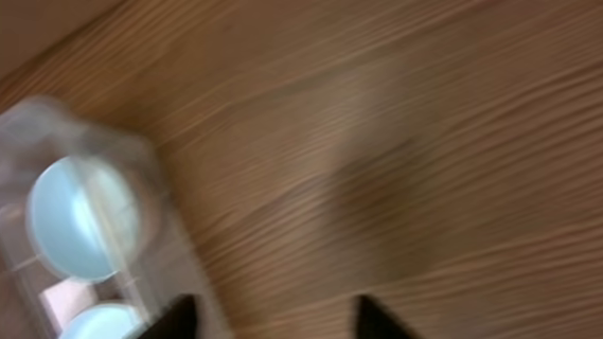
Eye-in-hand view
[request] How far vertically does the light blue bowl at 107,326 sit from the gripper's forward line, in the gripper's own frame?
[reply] 9.2 inches down
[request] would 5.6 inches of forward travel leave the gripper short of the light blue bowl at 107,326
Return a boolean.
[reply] True
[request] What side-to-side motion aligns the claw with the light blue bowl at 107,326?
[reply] 7.4 inches to the left
